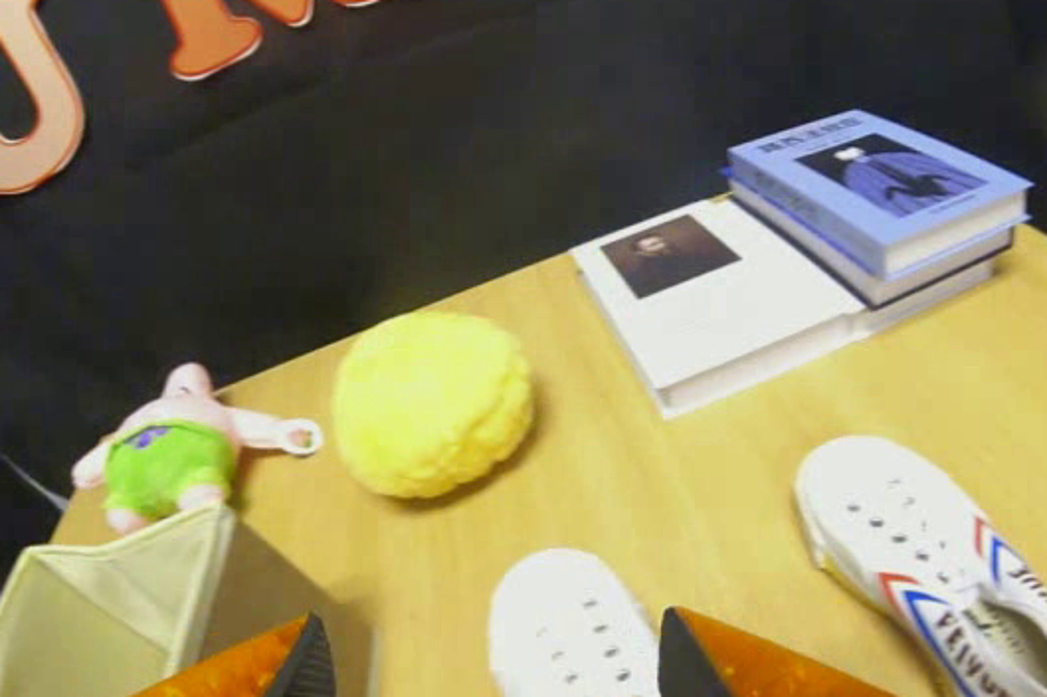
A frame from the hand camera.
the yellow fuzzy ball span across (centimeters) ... 14.5
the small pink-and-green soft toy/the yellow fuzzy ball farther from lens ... small pink-and-green soft toy
